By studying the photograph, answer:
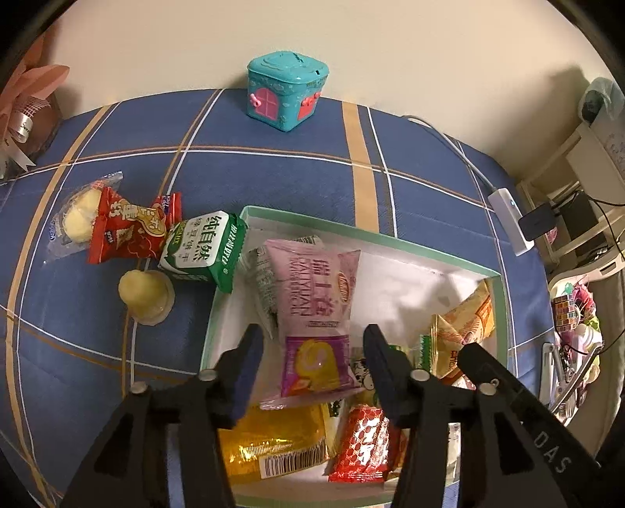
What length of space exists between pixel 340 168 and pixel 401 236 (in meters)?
0.103

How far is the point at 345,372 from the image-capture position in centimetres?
12.8

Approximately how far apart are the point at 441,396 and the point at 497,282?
245 mm

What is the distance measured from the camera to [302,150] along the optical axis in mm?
257

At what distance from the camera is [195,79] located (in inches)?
10.15

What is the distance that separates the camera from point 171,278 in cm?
18.0

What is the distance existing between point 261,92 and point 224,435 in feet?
1.059

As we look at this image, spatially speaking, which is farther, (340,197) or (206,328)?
(340,197)

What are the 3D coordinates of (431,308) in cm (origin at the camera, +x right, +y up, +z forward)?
(12.1, -4.0, 21.9)

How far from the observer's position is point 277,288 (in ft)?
0.449

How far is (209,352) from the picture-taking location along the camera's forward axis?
5.86 inches

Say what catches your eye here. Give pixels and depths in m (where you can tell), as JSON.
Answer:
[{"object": "pink Swiss roll pack", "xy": [316, 309], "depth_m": 0.131}, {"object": "jelly cup", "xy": [147, 295], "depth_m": 0.145}, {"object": "green milk carton", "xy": [203, 250], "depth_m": 0.137}, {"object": "teal toy house", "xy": [287, 92], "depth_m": 0.208}, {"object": "red pack", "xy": [129, 231], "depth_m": 0.143}, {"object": "clear bag", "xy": [72, 219]}]

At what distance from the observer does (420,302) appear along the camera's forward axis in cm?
21.9

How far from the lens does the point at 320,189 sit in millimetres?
239

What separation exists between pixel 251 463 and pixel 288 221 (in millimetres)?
178

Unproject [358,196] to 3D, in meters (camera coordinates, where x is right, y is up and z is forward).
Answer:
(0.051, 0.077, 0.246)

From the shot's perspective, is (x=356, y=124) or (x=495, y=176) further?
(x=495, y=176)

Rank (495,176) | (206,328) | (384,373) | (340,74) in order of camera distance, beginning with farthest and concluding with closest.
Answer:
(495,176) > (340,74) > (206,328) > (384,373)
